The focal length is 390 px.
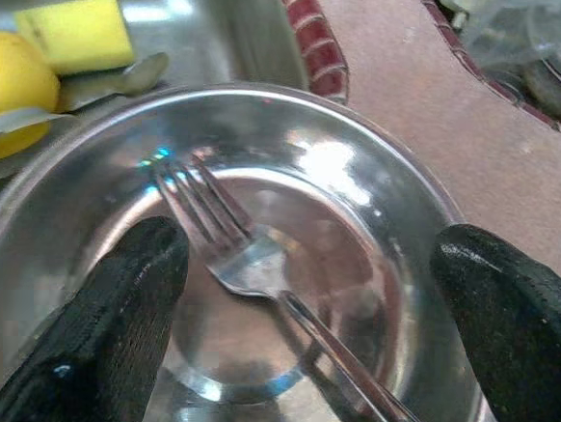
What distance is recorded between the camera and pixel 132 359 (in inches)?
2.63

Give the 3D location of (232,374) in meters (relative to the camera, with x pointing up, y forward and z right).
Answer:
(-0.054, 0.128, -0.016)

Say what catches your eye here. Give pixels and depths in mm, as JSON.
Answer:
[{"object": "silver metal fork", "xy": [242, 261], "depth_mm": 141}]

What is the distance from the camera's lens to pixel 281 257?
14.3cm

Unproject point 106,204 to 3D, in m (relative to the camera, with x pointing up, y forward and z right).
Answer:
(0.002, 0.139, -0.062)

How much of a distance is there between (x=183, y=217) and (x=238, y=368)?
0.184 feet

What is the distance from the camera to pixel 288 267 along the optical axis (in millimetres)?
143

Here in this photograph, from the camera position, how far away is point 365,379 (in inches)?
4.96

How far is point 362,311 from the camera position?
0.147m

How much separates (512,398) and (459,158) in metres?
0.134

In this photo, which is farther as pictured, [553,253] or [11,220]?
[553,253]

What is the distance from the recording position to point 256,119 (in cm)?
14.6

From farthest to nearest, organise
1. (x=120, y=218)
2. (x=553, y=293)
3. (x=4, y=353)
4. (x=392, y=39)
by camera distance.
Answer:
1. (x=392, y=39)
2. (x=120, y=218)
3. (x=4, y=353)
4. (x=553, y=293)

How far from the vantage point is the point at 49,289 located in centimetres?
12.4

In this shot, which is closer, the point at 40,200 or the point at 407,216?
the point at 40,200

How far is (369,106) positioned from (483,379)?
139 millimetres

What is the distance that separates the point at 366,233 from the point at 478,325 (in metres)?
0.073

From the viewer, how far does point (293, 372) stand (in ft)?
0.439
